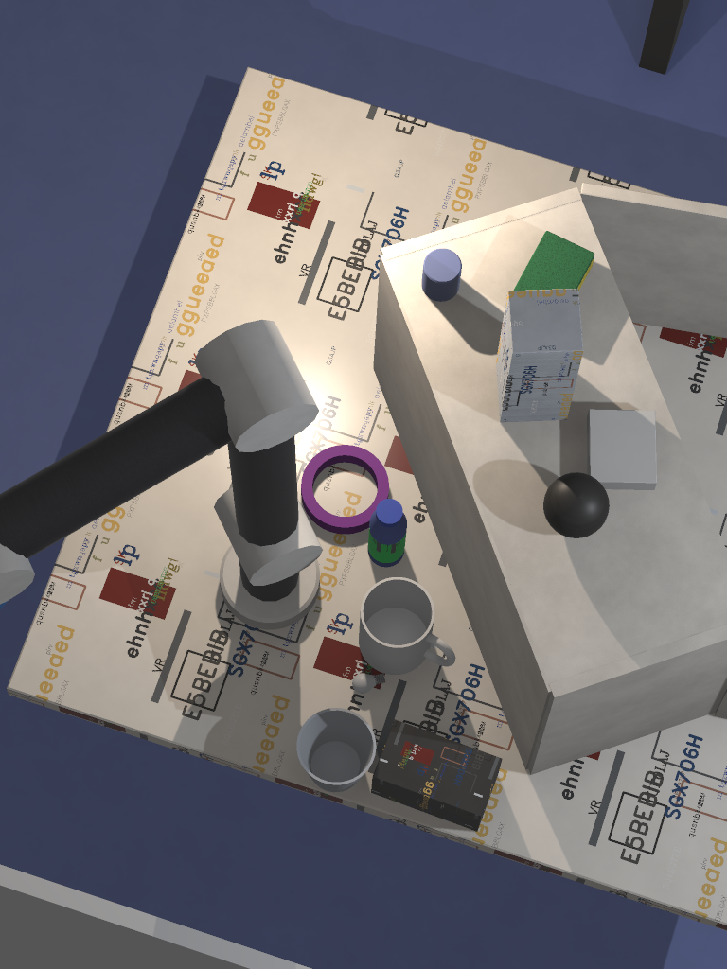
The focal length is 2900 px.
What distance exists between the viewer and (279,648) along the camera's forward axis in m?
3.314

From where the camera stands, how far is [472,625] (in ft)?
10.865

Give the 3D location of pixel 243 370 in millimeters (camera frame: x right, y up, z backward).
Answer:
(-112, 107, -2717)

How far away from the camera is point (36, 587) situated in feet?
13.162

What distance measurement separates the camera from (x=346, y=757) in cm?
326.8

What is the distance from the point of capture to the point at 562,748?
10.489 ft

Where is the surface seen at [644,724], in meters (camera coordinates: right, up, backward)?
(0.313, -0.267, -3.228)

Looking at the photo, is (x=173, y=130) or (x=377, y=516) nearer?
(x=377, y=516)

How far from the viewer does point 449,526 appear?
325.4cm

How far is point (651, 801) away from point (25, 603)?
1.103 meters

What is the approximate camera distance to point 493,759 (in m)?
3.199

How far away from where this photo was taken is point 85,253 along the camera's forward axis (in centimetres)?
418.5

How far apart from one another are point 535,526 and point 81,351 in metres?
1.270

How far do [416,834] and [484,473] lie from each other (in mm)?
986

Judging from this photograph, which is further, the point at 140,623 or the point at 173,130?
the point at 173,130

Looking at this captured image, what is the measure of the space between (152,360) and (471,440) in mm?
530

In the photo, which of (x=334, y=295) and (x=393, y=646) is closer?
(x=393, y=646)
